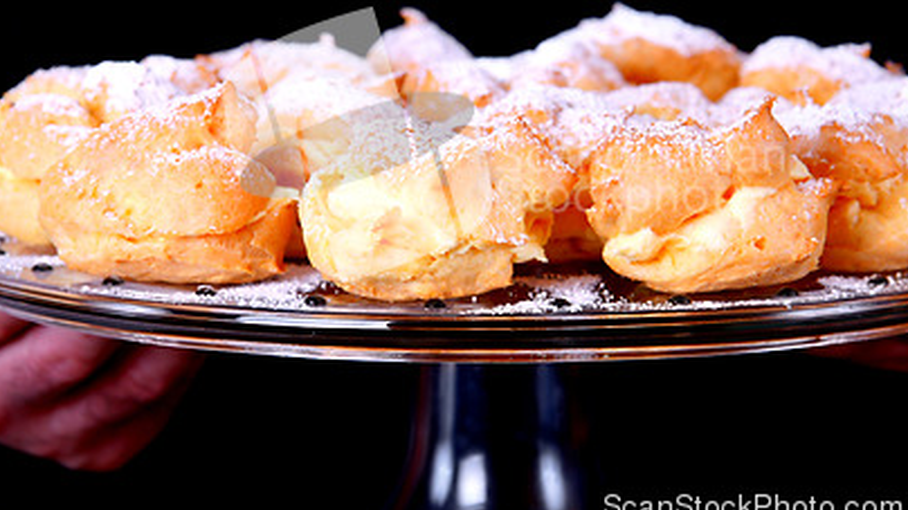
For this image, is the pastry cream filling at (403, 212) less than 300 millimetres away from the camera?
no
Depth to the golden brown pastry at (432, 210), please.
That's 445 millimetres.
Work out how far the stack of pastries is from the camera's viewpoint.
Approximately 467 millimetres.
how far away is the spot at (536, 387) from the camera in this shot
Maybe 536 millimetres.
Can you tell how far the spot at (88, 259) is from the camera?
Around 470 millimetres.
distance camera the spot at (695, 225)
461 millimetres, roughly.
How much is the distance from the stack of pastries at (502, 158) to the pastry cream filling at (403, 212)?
The distance is about 37 millimetres.
